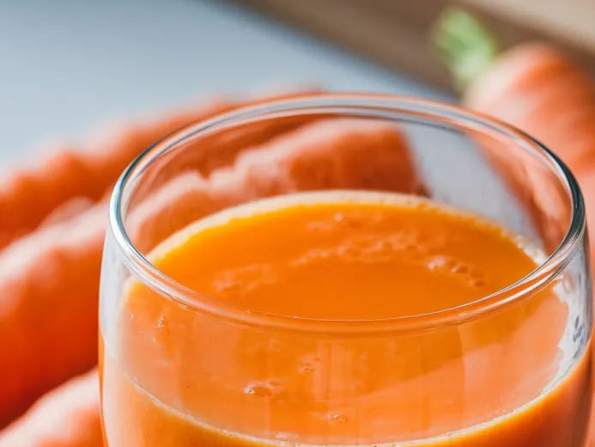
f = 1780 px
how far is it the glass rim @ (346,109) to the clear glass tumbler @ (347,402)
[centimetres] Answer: Approx. 6.3 cm.
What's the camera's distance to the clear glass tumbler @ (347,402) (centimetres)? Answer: Approx. 24.0 cm.
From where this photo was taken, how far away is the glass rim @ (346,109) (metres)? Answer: Approx. 0.284 m.
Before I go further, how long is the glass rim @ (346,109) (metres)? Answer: Approx. 0.071 m.
